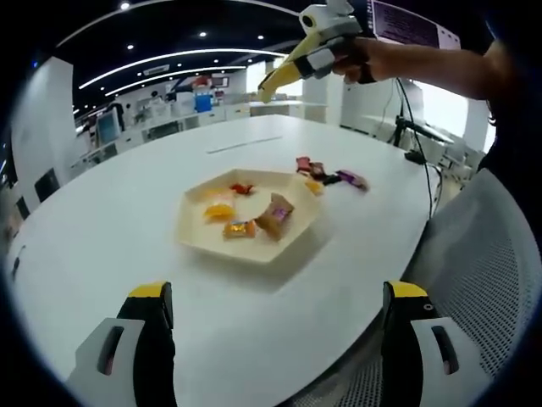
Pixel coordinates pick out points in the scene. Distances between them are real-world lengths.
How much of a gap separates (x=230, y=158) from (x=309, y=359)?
1.615ft

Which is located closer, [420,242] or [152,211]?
[420,242]

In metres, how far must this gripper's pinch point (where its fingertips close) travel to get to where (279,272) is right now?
0.075

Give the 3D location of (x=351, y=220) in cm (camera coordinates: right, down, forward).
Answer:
(11.7, 2.2, 26.7)

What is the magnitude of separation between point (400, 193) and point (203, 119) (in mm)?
2428

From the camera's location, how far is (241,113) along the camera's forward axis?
2.357 meters

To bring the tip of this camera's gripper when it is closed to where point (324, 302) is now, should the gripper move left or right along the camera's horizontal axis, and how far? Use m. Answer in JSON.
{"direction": "right", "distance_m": 0.052}

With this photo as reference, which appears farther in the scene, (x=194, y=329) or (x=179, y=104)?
(x=179, y=104)

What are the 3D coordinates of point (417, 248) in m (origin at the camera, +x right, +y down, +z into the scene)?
(0.222, 0.066, 0.213)

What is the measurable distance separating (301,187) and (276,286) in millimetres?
170

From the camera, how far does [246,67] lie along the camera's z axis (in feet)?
15.946

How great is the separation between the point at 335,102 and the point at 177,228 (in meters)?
4.484

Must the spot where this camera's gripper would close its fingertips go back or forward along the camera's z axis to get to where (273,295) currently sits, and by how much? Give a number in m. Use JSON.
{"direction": "forward", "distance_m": 0.046}

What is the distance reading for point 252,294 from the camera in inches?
6.73

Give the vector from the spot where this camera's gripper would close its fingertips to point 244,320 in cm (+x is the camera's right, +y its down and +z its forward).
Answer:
(-2.9, 5.9, 2.2)

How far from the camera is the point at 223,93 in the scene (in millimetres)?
4456

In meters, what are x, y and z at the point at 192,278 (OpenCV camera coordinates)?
(-0.099, 0.083, 0.181)

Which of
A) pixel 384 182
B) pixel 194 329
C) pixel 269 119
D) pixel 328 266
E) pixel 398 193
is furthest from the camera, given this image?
pixel 269 119

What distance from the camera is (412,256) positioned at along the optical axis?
0.200 metres

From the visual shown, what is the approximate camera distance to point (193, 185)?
1.180ft

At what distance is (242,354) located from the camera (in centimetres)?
11.7

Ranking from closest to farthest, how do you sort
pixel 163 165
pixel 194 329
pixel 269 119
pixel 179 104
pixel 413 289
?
pixel 413 289
pixel 194 329
pixel 163 165
pixel 269 119
pixel 179 104

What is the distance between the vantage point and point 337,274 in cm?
19.0

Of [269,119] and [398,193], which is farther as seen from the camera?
[269,119]

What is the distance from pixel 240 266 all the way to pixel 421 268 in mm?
250

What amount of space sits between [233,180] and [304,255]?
200mm

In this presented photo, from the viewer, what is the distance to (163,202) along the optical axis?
0.308 m
